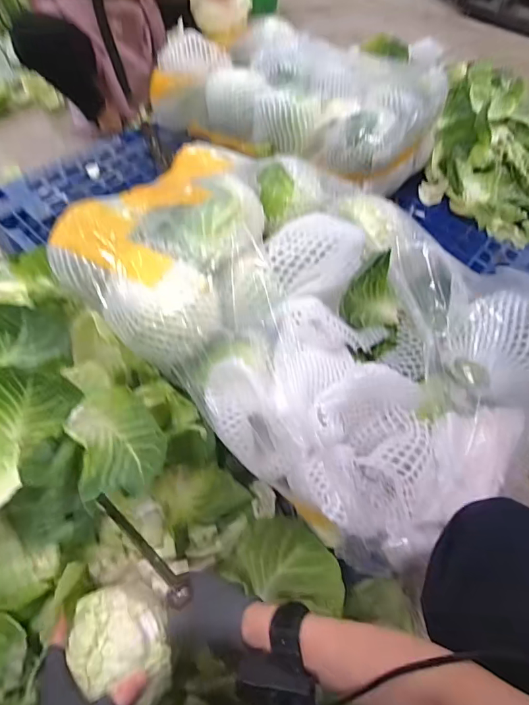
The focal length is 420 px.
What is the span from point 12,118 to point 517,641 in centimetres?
197.3

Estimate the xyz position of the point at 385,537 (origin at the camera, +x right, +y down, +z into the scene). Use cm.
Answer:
(15.2, 22.9, 54.3)

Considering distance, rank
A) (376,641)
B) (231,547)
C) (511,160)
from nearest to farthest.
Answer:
1. (376,641)
2. (231,547)
3. (511,160)

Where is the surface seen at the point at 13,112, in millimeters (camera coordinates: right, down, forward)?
(-960, -918, 1514)

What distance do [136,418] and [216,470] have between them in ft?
0.485

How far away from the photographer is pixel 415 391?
599 mm

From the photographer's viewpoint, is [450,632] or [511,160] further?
[511,160]

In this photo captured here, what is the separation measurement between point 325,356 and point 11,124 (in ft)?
5.197

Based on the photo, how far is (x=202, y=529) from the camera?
25.68 inches

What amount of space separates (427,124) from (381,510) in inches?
35.08

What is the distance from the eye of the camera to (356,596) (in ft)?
2.362

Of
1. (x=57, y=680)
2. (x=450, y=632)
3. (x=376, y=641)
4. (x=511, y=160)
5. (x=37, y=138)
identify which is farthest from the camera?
(x=37, y=138)

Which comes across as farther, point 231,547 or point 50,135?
point 50,135

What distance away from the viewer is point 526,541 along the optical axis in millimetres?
416

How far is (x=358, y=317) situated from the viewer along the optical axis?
2.201 feet

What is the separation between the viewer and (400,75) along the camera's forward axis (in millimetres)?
964

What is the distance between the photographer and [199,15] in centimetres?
111.9

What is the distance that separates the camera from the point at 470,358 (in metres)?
0.583

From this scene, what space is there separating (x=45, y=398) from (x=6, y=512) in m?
0.141

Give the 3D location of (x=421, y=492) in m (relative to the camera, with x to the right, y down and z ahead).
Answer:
(0.200, 0.175, 0.546)

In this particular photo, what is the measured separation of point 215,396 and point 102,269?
0.798 feet

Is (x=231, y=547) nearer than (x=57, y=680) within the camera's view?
No

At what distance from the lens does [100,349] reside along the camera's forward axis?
2.234 ft
